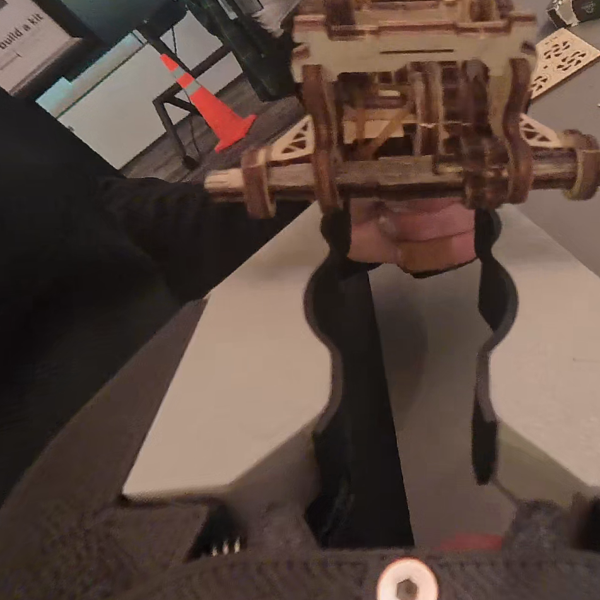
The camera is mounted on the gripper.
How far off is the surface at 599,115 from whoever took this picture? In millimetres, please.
Roughly 314 millimetres.

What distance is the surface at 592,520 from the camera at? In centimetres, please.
Roughly 6.1 centimetres from the viewpoint.

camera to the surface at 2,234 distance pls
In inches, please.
Somewhere near 12.2 inches.

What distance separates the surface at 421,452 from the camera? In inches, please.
Approximately 10.4 inches.

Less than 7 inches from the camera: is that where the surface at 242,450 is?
yes

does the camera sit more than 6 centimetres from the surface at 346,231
yes

